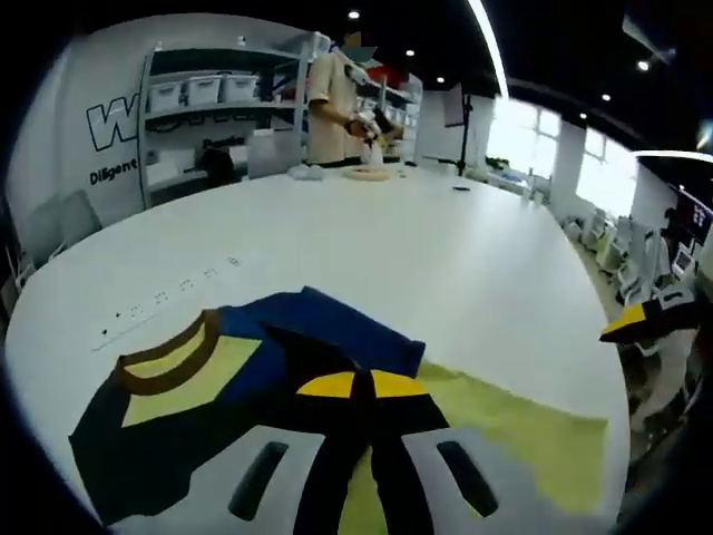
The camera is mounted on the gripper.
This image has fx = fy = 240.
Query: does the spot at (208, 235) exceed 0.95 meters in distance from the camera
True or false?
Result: False.
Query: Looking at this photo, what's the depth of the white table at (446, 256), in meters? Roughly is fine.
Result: 0.38 meters.
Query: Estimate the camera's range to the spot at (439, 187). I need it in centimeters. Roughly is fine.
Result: 97 centimeters.
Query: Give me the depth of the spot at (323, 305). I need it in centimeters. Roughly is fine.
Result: 23 centimeters.
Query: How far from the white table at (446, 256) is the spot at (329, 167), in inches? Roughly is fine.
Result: 39 inches.
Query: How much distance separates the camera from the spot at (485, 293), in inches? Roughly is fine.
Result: 12 inches.
